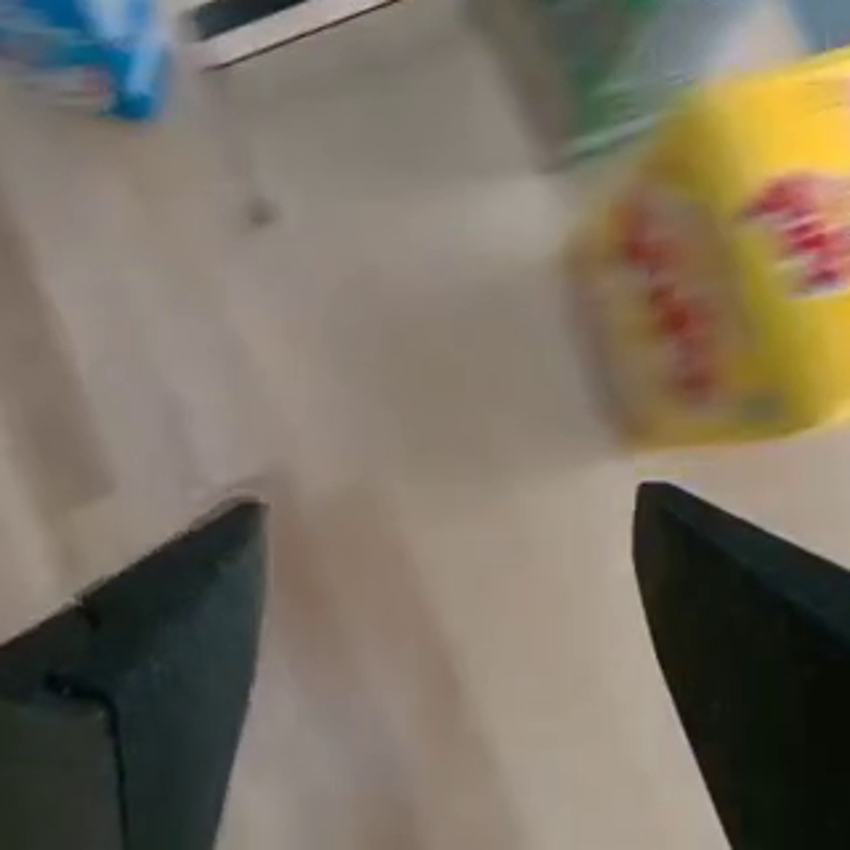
Relative to my fingers, the yellow box @ (784, 253) is on my right.
Ignoring sideways offset, the yellow box @ (784, 253) is ahead of the fingertips along the tool axis by 6.4 centimetres.
In end-effector coordinates, the vertical delta from the gripper's pointing axis to the yellow box @ (784, 253) is 2.0 centimetres up.
